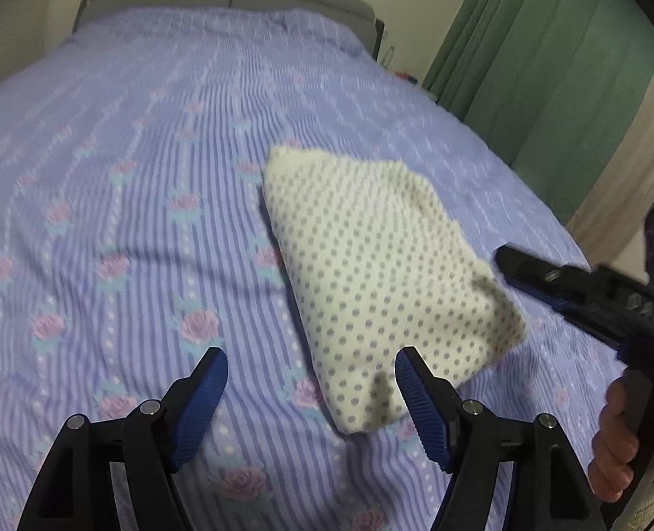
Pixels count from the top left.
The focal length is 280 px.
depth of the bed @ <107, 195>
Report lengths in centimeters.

15.7 cm

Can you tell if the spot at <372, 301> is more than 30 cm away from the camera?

no

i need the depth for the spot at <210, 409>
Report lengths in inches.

3.5 in

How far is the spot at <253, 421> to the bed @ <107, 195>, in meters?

0.183 m

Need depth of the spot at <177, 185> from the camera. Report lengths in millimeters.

184 mm

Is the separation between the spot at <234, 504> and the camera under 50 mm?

no

